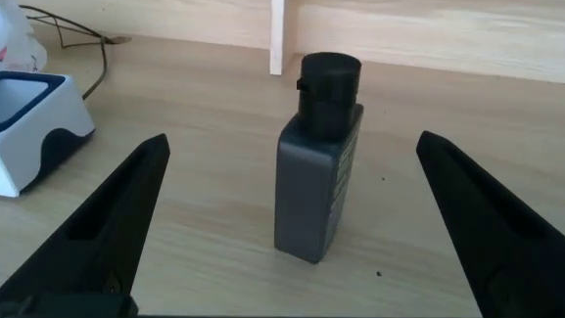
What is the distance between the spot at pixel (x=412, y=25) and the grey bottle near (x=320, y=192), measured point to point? 38.6 centimetres
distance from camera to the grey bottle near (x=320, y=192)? 19.4 centimetres
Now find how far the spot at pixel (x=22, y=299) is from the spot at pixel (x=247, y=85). 42.7 centimetres
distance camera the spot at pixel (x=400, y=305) 21.8 centimetres
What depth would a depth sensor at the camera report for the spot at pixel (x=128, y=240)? 8.6 centimetres
